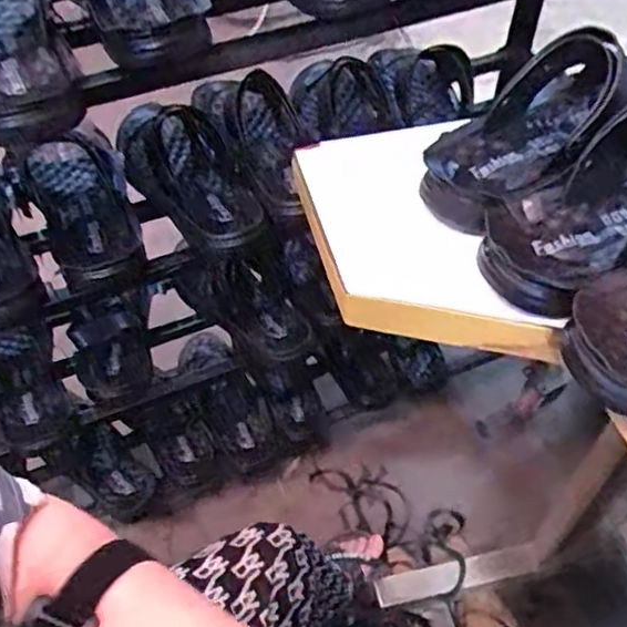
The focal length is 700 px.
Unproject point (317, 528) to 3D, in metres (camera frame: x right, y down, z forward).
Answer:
(0.006, 0.354, 1.129)

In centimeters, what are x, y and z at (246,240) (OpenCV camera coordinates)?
(-8.0, -8.6, 83.8)

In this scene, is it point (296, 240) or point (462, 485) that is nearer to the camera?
point (296, 240)

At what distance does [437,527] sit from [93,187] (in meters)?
0.781

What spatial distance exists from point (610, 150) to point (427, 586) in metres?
0.714

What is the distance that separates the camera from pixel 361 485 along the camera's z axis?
4.007 feet

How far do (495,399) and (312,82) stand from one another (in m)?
0.689

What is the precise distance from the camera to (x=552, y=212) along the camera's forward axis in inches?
21.75

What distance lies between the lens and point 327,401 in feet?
3.717

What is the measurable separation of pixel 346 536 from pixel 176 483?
29.6 centimetres

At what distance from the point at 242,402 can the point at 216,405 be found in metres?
0.040

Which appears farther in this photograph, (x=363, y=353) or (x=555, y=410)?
(x=555, y=410)

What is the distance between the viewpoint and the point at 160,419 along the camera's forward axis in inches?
41.92

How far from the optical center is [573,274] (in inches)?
19.86

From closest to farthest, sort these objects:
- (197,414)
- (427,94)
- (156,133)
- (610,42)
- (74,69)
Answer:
(610,42), (74,69), (156,133), (427,94), (197,414)

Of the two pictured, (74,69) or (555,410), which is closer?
(74,69)

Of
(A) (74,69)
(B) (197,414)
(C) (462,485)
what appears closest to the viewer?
(A) (74,69)

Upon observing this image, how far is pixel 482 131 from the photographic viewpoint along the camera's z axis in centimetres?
61.3

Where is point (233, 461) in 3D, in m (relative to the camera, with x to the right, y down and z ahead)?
(-0.131, 0.241, 1.124)

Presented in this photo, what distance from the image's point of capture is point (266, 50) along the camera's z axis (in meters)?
0.686

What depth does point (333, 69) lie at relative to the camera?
2.896ft

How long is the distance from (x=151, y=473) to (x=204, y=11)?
28.57 inches

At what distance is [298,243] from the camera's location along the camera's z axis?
869 mm
